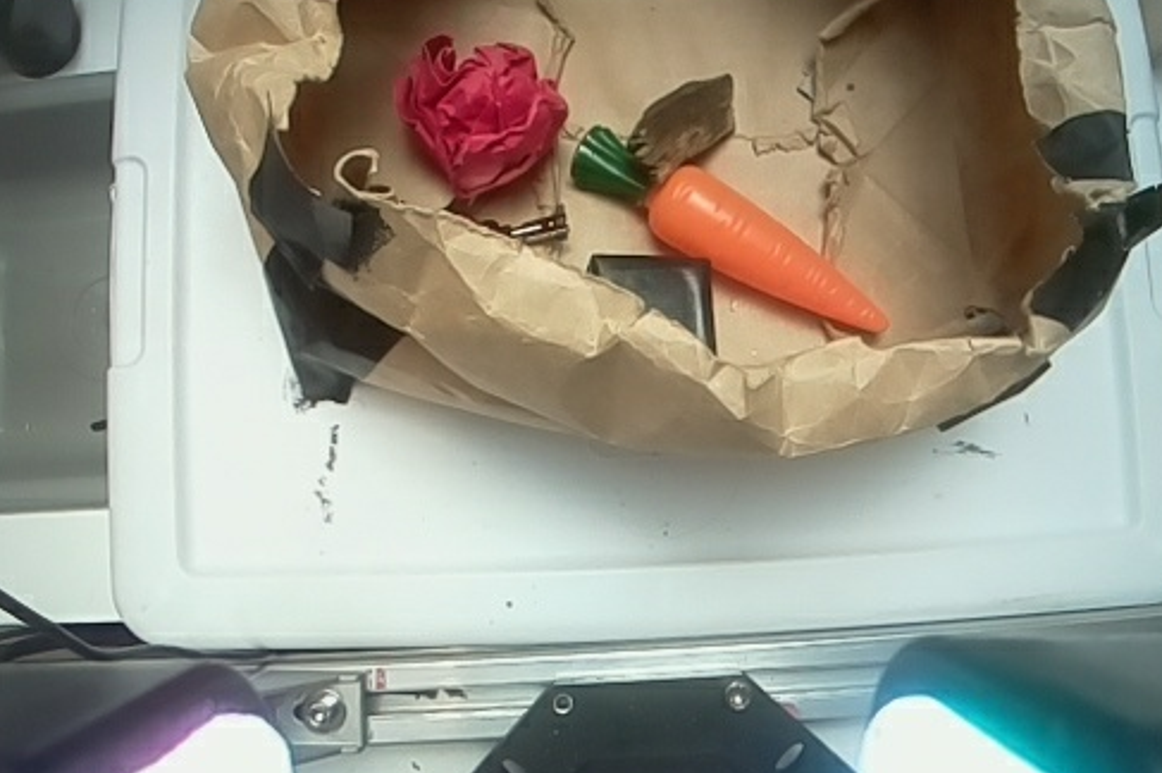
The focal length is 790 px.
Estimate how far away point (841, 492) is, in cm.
28.9
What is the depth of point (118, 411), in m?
0.292
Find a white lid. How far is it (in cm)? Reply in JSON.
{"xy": [659, 497], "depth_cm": 28.9}
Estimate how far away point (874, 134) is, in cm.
29.7
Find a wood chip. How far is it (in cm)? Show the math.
Pixel: (688, 118)
Endpoints: (669, 94), (705, 154)
Size in pixels = √((705 − 669)² + (154 − 94)²) = 70 px
True size ≈ 2.7 cm
Distance = focal length × true size / size in pixels = 790 × 2.7 / 70 = 30.5 cm
